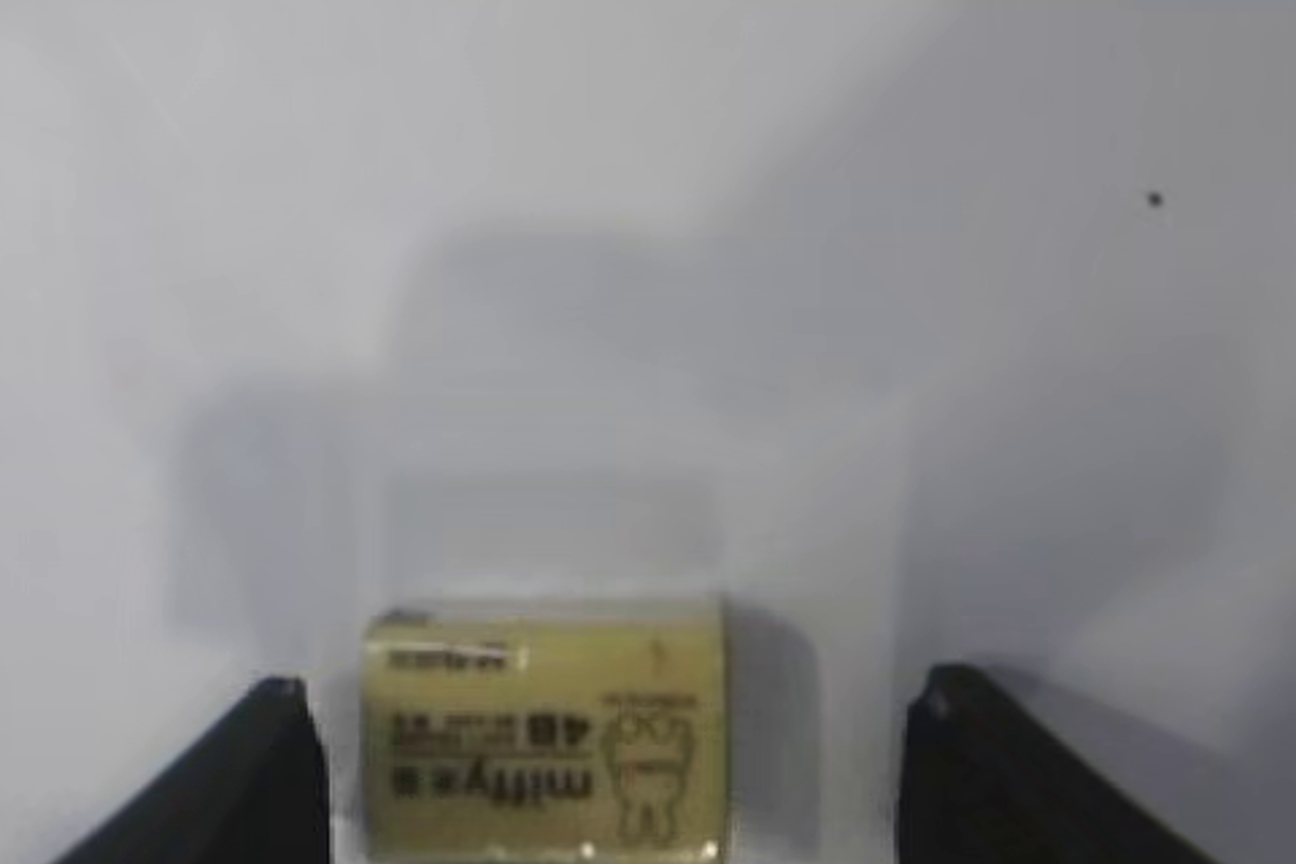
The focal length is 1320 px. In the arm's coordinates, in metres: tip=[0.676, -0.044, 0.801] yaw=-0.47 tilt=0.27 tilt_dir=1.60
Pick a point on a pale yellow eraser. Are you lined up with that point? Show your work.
Pale yellow eraser: pixel (541, 735)
Going straight down, the gripper lands at: (609, 712)
Error right in the image ~ -0.005 m
Error up in the image ~ 0.001 m
Image right, in the arm's axes = (cos(yaw), sin(yaw)) = (cos(-0.47), sin(-0.47)) = (0.892, -0.453)
Image up, in the arm's axes = (-sin(yaw), cos(yaw)) = (0.453, 0.892)
Move = error right * image right + error up * image up = -0.005 * (0.892, -0.453) + 0.001 * (0.453, 0.892) = (-0.004, 0.003) m
Target = tip + move = (0.676, -0.044) + (-0.004, 0.003) = (0.672, -0.041) m
Length of the move = sqrt((-0.004)**2 + 0.003**2) = 0.005 m
Lined up (within 0.02 m)? 0.005 < 0.02, so yes
